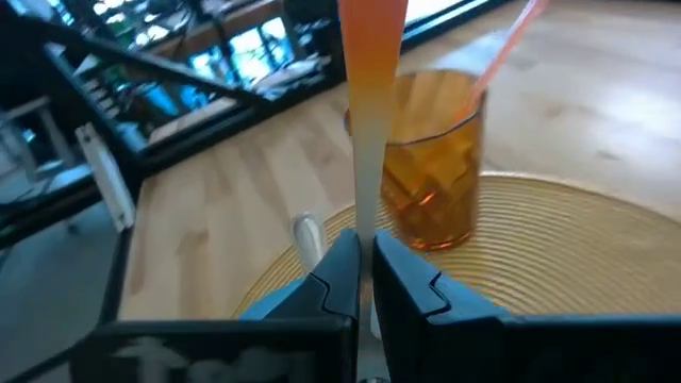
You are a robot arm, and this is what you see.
Query: Guess how far the surface at (296, 182) is from the lens. (Unit: millimeters)
Result: roughly 389 mm
Query: Which has more distance from the camera: the surface at (181, 301) or the surface at (142, 356)?
Result: the surface at (181, 301)
Query: Which is farther away in this picture, the surface at (468, 162) or the surface at (97, 97)?
Result: the surface at (97, 97)
